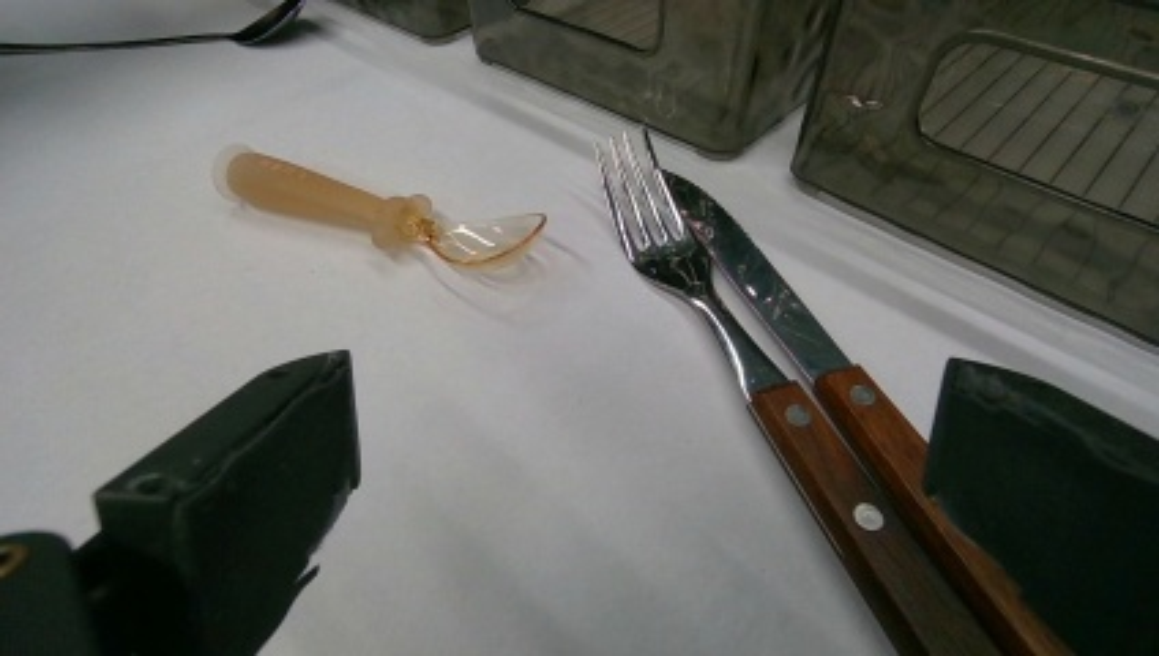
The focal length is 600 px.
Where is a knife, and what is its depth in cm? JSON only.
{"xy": [887, 444], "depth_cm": 13.2}
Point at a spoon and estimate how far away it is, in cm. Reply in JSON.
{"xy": [263, 181], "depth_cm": 20.8}
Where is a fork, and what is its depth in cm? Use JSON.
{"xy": [928, 621], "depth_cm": 10.9}
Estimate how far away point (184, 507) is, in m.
0.050
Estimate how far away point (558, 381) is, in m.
0.160
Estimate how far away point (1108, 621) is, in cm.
6.1
